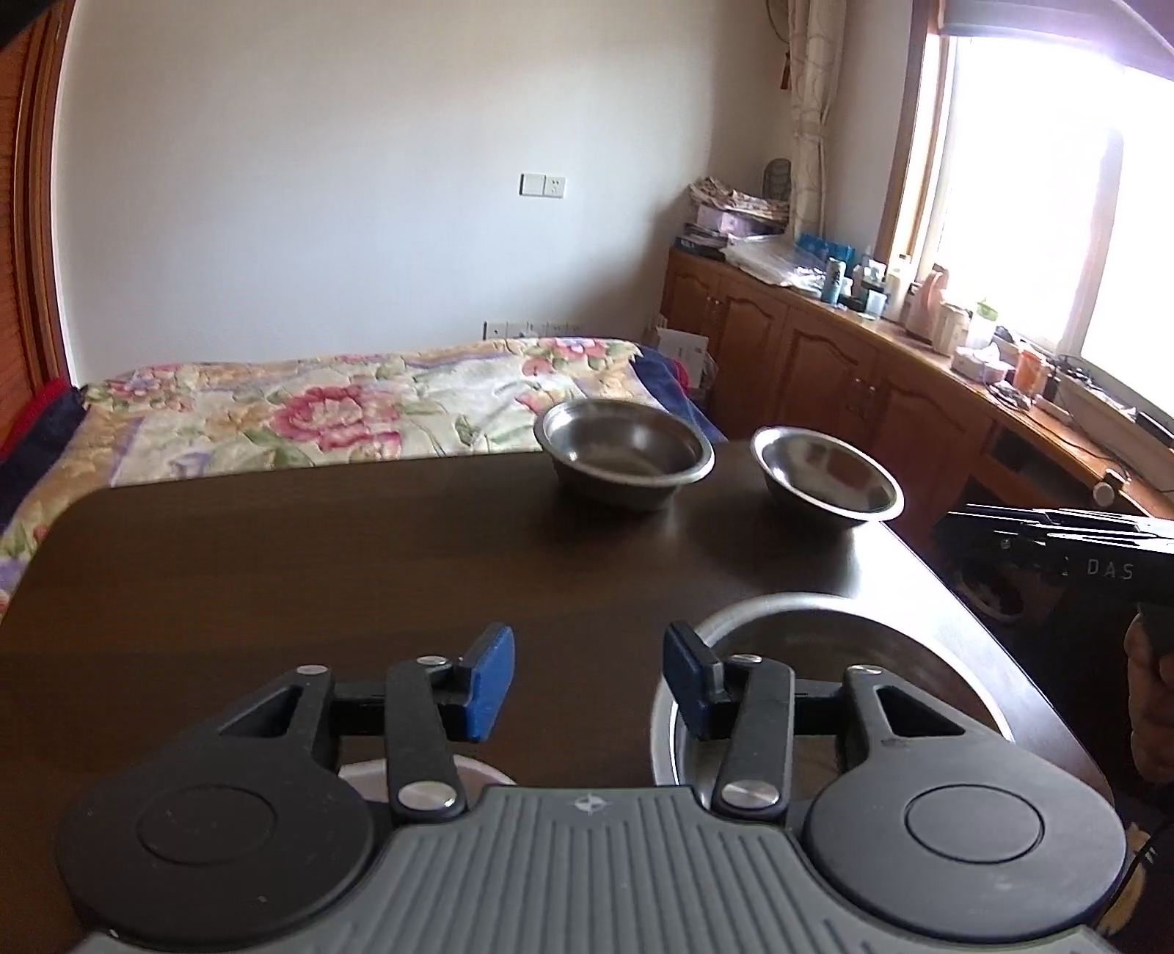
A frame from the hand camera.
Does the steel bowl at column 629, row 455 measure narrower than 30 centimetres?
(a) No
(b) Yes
(b) Yes
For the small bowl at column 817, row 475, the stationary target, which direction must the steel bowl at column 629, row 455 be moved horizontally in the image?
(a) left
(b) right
(b) right
